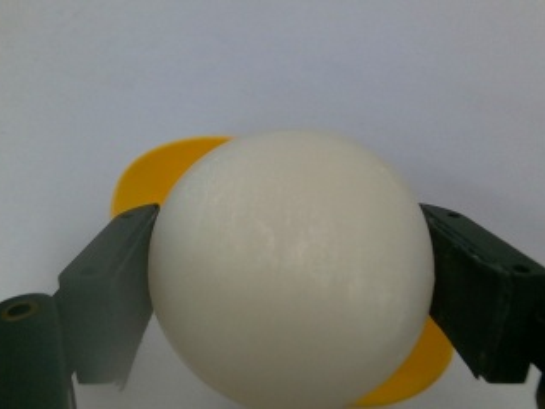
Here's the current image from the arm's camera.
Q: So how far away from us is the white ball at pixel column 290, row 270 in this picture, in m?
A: approx. 0.069 m
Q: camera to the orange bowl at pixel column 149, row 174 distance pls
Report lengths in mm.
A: approx. 148 mm
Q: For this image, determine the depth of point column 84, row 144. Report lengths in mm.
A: approx. 225 mm
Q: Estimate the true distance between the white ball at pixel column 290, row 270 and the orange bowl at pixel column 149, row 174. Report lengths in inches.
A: approx. 3.9 in
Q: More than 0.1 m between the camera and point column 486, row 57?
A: yes
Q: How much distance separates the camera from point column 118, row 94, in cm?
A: approx. 23.9 cm
